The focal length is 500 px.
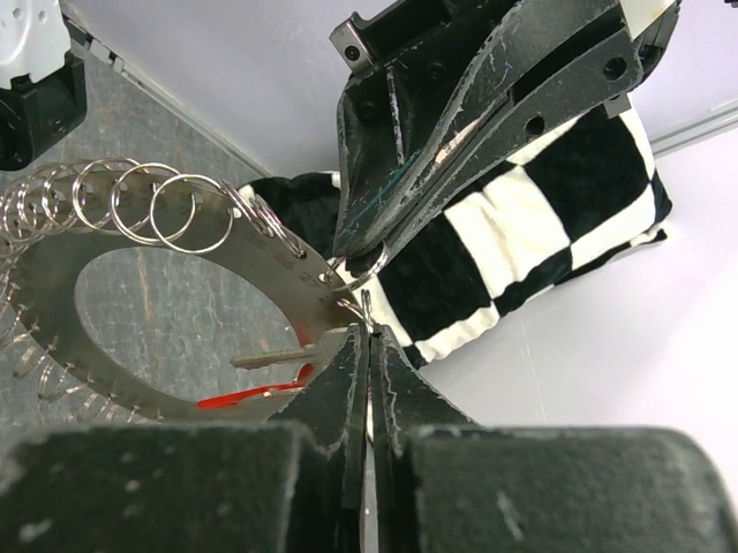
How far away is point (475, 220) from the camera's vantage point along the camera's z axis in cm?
68.2

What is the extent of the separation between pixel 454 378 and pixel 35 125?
2.469 feet

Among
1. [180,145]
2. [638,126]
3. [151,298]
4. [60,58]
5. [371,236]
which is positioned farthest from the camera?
[638,126]

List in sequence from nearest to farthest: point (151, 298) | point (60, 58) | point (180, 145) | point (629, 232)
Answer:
point (60, 58) < point (151, 298) < point (180, 145) < point (629, 232)

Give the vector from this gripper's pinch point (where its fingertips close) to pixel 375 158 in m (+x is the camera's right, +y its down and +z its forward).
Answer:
(0.002, -0.059, 0.026)

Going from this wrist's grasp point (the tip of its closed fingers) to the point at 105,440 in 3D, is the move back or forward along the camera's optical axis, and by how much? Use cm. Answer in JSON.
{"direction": "back", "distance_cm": 11.6}

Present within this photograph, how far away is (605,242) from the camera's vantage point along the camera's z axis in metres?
0.761

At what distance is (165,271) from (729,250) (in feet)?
2.605

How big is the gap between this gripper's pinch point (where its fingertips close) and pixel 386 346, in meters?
0.028

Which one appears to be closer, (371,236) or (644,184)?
(371,236)

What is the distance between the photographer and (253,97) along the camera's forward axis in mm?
732

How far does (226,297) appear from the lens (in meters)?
0.614

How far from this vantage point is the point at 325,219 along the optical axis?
711 mm

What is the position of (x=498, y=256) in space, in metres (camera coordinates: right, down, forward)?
(0.183, -0.029, 0.700)

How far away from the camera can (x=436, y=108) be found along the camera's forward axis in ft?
0.576

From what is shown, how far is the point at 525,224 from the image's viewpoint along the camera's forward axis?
693 millimetres

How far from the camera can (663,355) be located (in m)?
0.739

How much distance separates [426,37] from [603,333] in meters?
0.738

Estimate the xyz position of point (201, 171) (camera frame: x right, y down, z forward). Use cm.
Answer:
(-21.8, -13.7, 65.0)

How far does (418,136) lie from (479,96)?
0.024 metres

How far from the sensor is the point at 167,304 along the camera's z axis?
53.5cm

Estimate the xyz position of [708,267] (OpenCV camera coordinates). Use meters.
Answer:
(0.519, -0.013, 0.749)

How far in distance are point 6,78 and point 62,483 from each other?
1.158ft

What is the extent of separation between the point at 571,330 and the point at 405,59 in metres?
0.743

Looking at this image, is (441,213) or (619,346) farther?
(619,346)

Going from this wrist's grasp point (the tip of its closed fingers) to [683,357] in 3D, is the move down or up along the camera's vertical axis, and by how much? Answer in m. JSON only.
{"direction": "down", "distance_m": 0.103}
